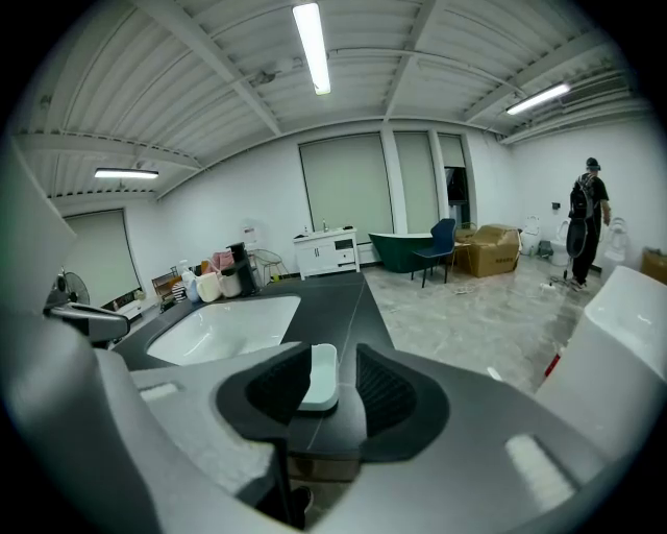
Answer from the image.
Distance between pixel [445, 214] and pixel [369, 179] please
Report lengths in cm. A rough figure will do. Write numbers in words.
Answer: One hundred sixty-nine centimetres
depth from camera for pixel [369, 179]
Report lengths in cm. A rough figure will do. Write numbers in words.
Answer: Two hundred seventy-five centimetres
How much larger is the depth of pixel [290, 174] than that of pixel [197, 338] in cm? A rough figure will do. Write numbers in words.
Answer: Two hundred twenty-five centimetres
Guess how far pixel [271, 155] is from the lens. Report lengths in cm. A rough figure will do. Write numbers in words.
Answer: Two hundred fifty-five centimetres
